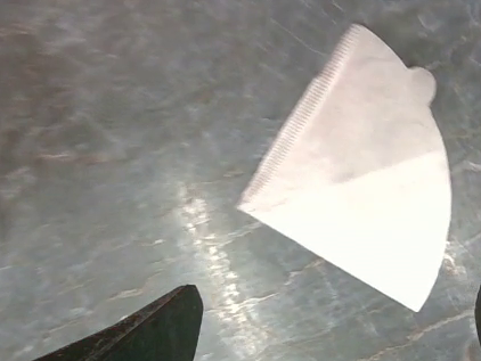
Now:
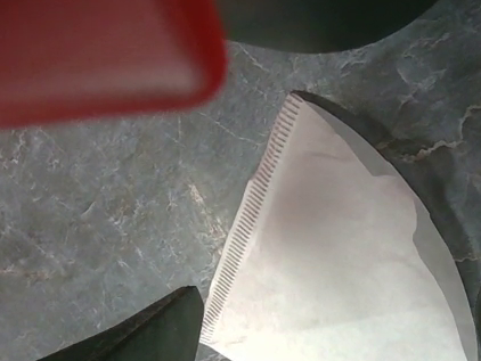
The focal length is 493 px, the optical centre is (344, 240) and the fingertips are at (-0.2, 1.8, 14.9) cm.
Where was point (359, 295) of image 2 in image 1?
[386, 150]
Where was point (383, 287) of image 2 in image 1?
[404, 142]
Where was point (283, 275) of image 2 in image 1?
[330, 143]
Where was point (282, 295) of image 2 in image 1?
[326, 158]
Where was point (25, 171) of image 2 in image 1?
[119, 64]
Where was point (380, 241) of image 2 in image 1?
[406, 111]
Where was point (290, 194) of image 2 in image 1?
[345, 85]
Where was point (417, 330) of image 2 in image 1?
[425, 170]
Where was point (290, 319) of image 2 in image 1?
[329, 176]
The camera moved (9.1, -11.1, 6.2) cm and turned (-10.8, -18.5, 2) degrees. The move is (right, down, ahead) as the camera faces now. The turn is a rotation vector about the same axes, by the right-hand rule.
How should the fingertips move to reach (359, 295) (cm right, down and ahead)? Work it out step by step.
Match in image 1: (386, 150)
Lens distortion: small
Without the rotation = (386, 150) rotated by (10.8, 18.5, -2) degrees = (560, 31)
Disparity in y = 31 - 295 = -264 px
Pixels from centre = 31 - 240 = -209 px
Depth = (focal length * move down - pixels from centre * move ahead) / disparity = (493 * (-11.1) - (-209) * 6.2) / (-264) = (-5472.3 - (-1295.8)) / (-264) = -4176.5 / (-264) = 15.8 cm
Right of the camera = (x - centre x) * depth / focal length = (359 - 344) * 15.8 / 493 = 0.5 cm
Down from the camera = (y - centre y) * depth / focal length = (295 - 240) * 15.8 / 493 = 1.8 cm
From the fingertips = (right, down, depth) - fingertips = (0.5, 1.8, 15.8) - (-0.2, 1.8, 14.9) = (0.7, 0.0, 0.9) cm
Between the fingers? maybe
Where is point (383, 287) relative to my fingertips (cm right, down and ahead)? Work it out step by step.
Match in image 1: (404, 142)
Lens distortion: small
Without the rotation = (404, 142) rotated by (10.8, 18.5, -2) degrees = (583, 18)
Disparity in y = 18 - 287 = -269 px
Pixels from centre = 18 - 240 = -222 px
Depth = (focal length * move down - pixels from centre * move ahead) / disparity = (493 * (-11.1) - (-222) * 6.2) / (-269) = (-5472.3 - (-1376.4)) / (-269) = -4095.9 / (-269) = 15.2 cm
Right of the camera = (x - centre x) * depth / focal length = (383 - 344) * 15.2 / 493 = 1.2 cm
Down from the camera = (y - centre y) * depth / focal length = (287 - 240) * 15.2 / 493 = 1.4 cm
From the fingertips = (right, down, depth) - fingertips = (1.2, 1.4, 15.2) - (-0.2, 1.8, 14.9) = (1.4, -0.4, 0.3) cm
Between the fingers? yes
